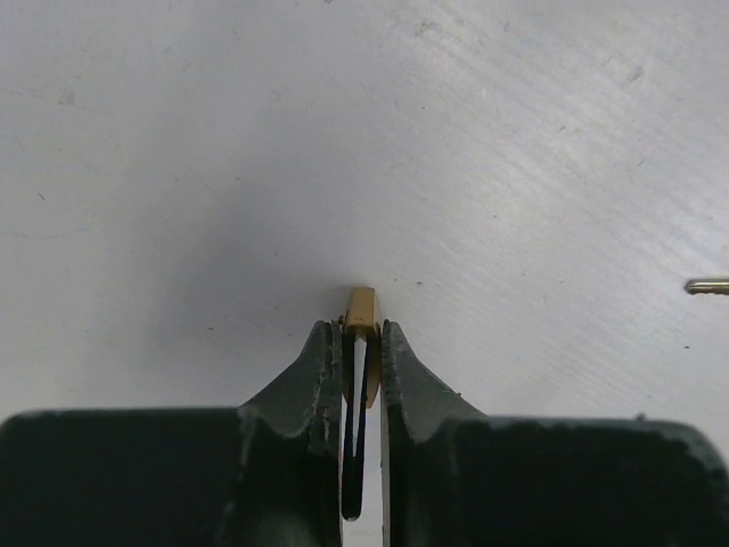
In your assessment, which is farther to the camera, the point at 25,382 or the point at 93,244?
the point at 25,382

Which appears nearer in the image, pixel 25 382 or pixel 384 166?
pixel 384 166

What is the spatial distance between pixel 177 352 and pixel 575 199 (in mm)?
147

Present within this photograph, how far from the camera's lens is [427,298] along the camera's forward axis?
15.3 cm

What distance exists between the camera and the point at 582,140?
0.13m

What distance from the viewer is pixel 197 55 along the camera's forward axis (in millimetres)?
125

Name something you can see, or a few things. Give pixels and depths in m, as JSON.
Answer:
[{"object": "small brass padlock", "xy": [362, 305], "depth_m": 0.140}]

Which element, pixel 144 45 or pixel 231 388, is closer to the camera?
pixel 144 45

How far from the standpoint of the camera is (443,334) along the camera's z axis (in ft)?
0.52

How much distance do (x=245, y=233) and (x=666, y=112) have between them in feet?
0.43

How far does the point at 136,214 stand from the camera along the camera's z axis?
143 mm

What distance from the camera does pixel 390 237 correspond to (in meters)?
0.14

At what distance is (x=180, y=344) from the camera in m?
0.16

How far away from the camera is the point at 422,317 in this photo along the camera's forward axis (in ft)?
0.51

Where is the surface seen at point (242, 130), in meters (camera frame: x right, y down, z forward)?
(-0.037, -0.044, 0.133)

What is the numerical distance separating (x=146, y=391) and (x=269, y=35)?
133 mm

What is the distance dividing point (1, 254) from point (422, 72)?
149 millimetres

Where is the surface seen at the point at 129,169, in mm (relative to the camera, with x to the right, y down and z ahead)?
(-73, -34, 137)
